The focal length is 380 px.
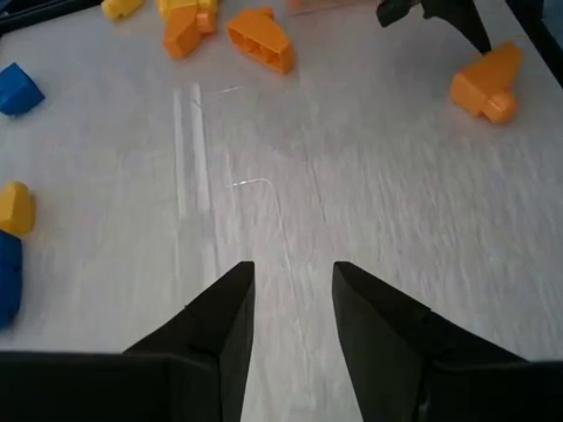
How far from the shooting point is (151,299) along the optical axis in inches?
13.87

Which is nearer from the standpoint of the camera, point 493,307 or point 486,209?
point 493,307

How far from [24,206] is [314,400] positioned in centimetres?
37.0

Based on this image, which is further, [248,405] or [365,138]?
[365,138]

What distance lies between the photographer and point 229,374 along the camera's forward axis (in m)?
0.07

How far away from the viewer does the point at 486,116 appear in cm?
38.5

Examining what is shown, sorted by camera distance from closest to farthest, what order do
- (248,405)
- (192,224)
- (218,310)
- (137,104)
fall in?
(218,310)
(248,405)
(192,224)
(137,104)

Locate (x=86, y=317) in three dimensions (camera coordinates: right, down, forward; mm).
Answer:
(-191, 104, 354)

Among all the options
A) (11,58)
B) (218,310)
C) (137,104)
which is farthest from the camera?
(11,58)

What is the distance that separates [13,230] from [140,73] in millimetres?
256

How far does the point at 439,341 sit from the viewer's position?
6.4cm

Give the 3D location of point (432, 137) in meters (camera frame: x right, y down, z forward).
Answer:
(0.146, -0.071, 0.384)

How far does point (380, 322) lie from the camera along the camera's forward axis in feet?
0.24

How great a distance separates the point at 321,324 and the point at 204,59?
363 millimetres

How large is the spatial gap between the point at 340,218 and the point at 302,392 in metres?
0.15

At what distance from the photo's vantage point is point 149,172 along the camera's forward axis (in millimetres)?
420

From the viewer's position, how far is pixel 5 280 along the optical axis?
0.36 meters

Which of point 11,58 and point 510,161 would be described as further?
point 11,58

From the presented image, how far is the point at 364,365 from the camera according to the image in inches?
3.26

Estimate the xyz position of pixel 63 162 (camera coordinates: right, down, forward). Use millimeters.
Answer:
(-271, -61, 449)

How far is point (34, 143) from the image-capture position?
472mm

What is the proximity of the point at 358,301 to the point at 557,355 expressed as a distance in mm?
285

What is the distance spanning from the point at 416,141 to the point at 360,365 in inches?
13.26
